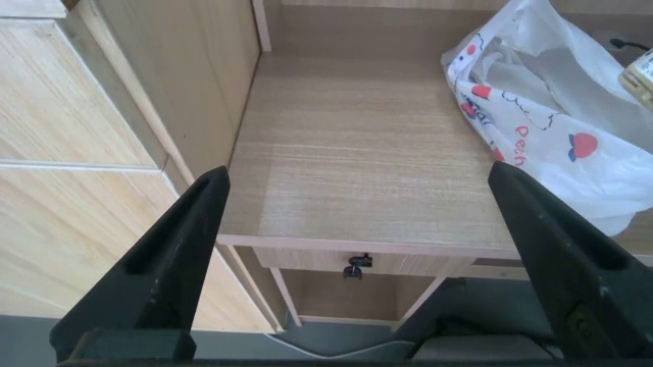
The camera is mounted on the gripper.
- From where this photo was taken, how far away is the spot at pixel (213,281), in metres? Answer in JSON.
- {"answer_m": 0.519}
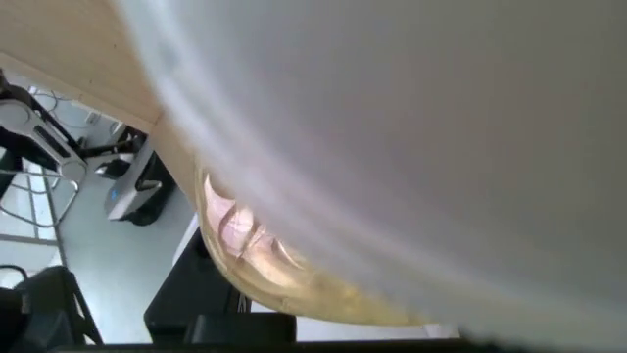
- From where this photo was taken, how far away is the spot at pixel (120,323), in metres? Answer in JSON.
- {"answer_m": 1.372}
